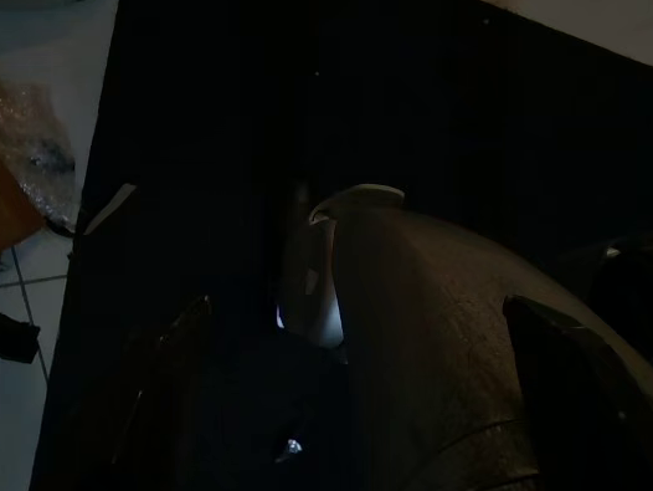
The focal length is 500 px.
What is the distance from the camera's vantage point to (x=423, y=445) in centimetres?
10.6

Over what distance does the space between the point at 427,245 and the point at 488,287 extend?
5.1 centimetres

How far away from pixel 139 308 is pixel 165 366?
1.951ft

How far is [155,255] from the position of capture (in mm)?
627

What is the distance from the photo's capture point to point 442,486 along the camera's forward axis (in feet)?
0.31

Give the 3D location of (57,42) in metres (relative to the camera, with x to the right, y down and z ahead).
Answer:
(-0.312, -0.235, 0.569)

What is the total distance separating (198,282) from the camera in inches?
25.33

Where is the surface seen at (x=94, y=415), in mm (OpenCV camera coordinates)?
(-33, 24, 70)

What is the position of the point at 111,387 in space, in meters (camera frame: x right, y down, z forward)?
(-0.033, 0.022, 0.075)

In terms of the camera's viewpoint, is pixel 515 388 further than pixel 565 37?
No

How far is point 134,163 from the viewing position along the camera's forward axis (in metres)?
0.60

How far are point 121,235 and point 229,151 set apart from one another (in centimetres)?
17.1

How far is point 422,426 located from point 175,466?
54 millimetres

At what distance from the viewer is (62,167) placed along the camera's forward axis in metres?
0.58

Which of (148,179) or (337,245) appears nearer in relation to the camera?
(337,245)

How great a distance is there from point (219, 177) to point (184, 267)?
4.92 inches

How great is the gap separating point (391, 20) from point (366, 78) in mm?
80

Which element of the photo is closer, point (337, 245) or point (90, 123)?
point (337, 245)

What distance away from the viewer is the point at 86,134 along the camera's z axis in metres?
0.59

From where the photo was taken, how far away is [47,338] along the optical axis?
0.62 metres

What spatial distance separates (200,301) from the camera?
10.8 centimetres

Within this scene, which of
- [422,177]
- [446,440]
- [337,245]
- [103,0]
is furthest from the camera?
[422,177]

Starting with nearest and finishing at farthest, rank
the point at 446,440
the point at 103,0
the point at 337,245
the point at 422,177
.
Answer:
the point at 446,440, the point at 337,245, the point at 103,0, the point at 422,177
